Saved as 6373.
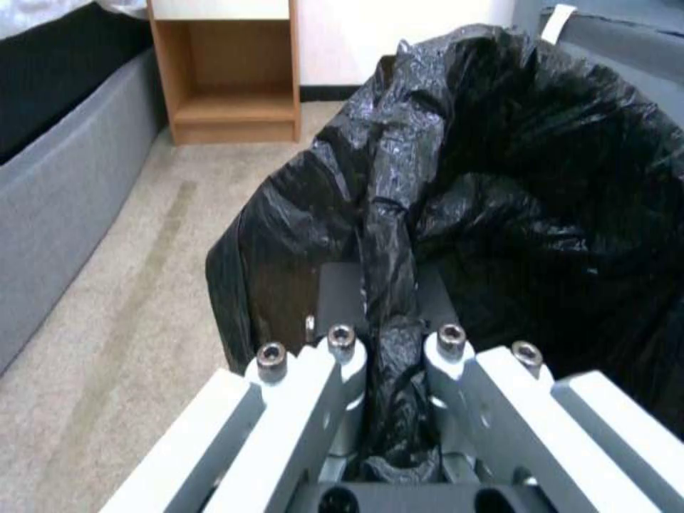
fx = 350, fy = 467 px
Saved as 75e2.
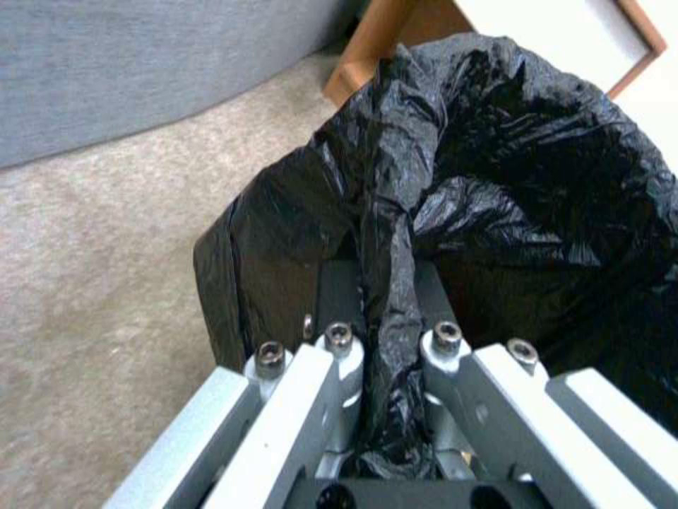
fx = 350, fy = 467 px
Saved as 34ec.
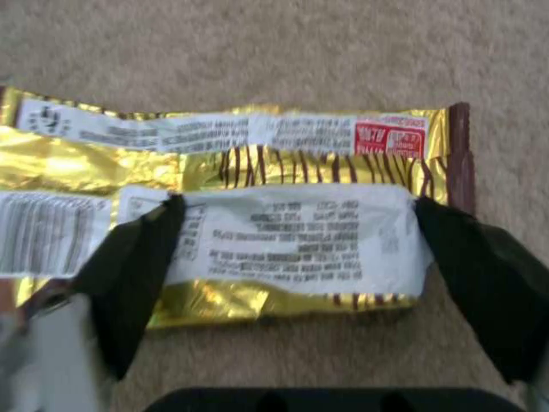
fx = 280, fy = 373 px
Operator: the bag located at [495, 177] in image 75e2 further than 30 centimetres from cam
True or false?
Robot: False.
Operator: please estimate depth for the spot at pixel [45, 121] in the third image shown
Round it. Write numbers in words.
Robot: Thirteen centimetres.
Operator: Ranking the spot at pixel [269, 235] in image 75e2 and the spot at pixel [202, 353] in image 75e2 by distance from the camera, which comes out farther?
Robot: The spot at pixel [202, 353] in image 75e2.
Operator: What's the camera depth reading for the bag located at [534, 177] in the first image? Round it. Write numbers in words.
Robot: Eighteen centimetres.
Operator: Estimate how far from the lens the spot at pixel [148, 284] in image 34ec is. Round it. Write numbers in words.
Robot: Nine centimetres.
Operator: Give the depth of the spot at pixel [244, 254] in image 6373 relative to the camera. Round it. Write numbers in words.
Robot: Sixteen centimetres.
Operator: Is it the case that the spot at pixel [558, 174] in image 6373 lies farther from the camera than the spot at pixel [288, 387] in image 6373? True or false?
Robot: True.
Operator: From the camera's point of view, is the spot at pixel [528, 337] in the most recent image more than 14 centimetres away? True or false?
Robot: False.
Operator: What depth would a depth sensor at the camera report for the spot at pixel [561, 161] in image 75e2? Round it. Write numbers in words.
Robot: Eighteen centimetres.
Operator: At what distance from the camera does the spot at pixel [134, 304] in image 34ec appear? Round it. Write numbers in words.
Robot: Nine centimetres.
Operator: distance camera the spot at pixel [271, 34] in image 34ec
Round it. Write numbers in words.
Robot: Sixteen centimetres.
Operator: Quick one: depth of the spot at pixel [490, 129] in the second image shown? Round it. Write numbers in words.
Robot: Seventeen centimetres.
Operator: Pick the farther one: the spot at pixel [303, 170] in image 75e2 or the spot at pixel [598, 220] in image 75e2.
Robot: The spot at pixel [598, 220] in image 75e2.
